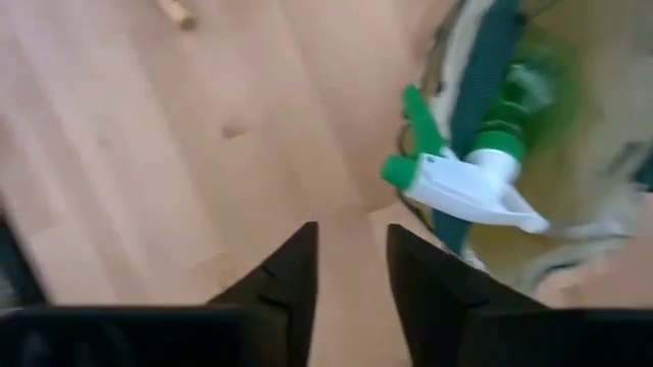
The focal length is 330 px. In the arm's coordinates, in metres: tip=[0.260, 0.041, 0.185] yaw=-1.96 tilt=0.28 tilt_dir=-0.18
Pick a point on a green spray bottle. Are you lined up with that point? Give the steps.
Green spray bottle: at (464, 184)
Spot straight below the gripper: (348, 184)
Error right in the image: about 0.055 m
Error up in the image: about 0.014 m
Image right, in the arm's axes = (cos(yaw), sin(yaw)) = (cos(-1.96), sin(-1.96)) = (-0.379, -0.925)
Image up, in the arm's axes = (-sin(yaw), cos(yaw)) = (0.925, -0.379)
Move = error right * image right + error up * image up = 0.055 * (-0.379, -0.925) + 0.014 * (0.925, -0.379) = (-0.008, -0.056) m
New position = tip + move = (0.260, 0.041) + (-0.008, -0.056) = (0.252, -0.015) m
Length of the move = sqrt((-0.008)^2 + (-0.056)^2) = 0.057 m
Lined up (within 0.02 m)? 0.057 >= 0.02, so no
